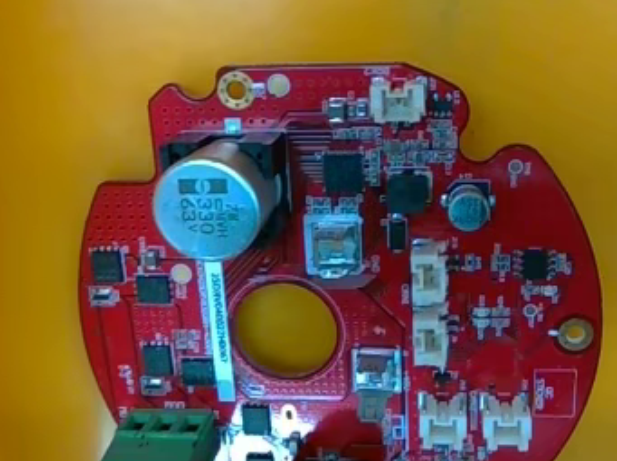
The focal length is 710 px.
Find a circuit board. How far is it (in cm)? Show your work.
Position in the image: (458, 319)
Endpoints: (82, 248), (597, 357)
Apparent span = √((597 − 82)² + (357 − 248)²) = 526 px
Actual span ≈ 9.1 cm
Distance = focal length × actual span ÷ apparent span = 710 × 9.1 ÷ 526 = 12.3 cm
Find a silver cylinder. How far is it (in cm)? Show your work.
Position in the image: (210, 203)
Endpoints: (172, 246), (250, 160)
Apparent span = √((250 − 172)² + (246 − 160)²) = 116 px
Actual span ≈ 1.7 cm
Distance = focal length × actual span ÷ apparent span = 710 × 1.7 ÷ 116 = 10.4 cm
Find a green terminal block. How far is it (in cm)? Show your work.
Position in the image: (145, 451)
Endpoints: (105, 451), (216, 451)
Apparent span = 216 − 105 = 111 px
Actual span ≈ 1.9 cm
Distance = focal length × actual span ÷ apparent span = 710 × 1.9 ÷ 111 = 12.2 cm
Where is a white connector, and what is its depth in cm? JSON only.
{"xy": [512, 423], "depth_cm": 12.3}
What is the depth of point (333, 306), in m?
0.122
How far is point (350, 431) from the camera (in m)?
0.129
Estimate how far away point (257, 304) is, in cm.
12.5
